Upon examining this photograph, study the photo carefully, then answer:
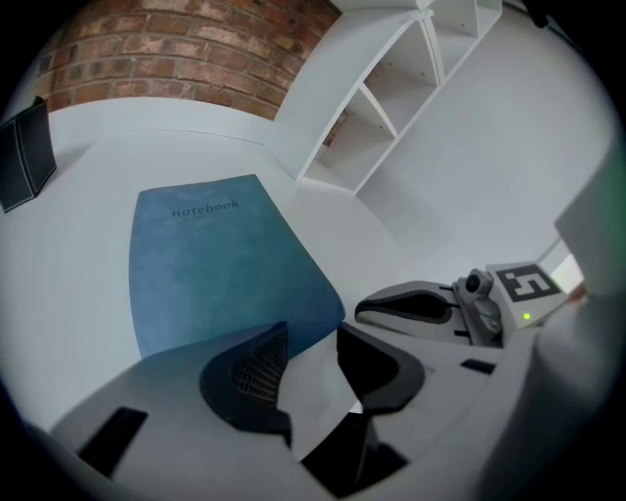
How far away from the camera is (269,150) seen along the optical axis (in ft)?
1.278

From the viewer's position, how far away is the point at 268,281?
13.4 centimetres

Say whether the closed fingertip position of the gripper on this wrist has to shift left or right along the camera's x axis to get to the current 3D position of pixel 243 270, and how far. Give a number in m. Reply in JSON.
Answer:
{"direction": "left", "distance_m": 0.073}

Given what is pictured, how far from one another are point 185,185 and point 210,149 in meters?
0.171

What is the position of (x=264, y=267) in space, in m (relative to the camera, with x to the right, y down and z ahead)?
(-0.047, 0.018, 0.140)

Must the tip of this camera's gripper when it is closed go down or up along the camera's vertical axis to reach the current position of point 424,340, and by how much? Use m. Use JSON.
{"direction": "down", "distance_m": 0.018}

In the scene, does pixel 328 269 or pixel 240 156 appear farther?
pixel 240 156

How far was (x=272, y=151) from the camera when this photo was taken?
1.245ft

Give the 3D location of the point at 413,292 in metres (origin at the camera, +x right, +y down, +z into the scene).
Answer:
(0.106, 0.045, 0.136)

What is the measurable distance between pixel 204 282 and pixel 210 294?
0.012 metres

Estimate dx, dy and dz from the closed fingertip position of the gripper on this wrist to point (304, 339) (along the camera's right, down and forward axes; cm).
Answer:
(-1.5, 2.6, 0.9)

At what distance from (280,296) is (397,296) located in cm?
11.5

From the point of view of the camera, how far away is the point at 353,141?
0.475m

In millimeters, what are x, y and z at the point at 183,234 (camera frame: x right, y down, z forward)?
(-120, -14, 110)

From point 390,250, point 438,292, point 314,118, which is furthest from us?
point 390,250

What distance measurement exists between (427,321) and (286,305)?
0.414ft

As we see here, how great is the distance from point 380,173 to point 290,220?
2.463 ft

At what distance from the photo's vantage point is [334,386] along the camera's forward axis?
0.107 meters

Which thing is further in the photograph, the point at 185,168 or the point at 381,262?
the point at 381,262

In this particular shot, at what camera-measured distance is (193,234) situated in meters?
0.122

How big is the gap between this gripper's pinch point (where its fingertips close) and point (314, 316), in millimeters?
29

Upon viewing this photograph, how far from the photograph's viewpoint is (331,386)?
10.6cm

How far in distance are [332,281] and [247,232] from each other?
0.118 m

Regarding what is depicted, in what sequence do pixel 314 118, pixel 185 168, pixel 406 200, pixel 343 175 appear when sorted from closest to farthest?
pixel 185 168, pixel 314 118, pixel 343 175, pixel 406 200

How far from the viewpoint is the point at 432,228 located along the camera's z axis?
607 mm

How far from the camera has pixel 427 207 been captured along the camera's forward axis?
606 millimetres
